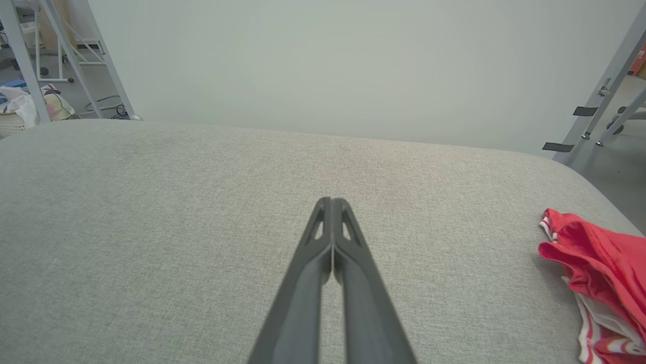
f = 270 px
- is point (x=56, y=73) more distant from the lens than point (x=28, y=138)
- Yep
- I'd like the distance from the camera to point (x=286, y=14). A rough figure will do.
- 55 cm
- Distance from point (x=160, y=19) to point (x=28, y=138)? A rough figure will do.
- 37 cm
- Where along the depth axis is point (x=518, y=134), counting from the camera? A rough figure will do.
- 62 cm
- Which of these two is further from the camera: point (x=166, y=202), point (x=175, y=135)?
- Point (x=175, y=135)
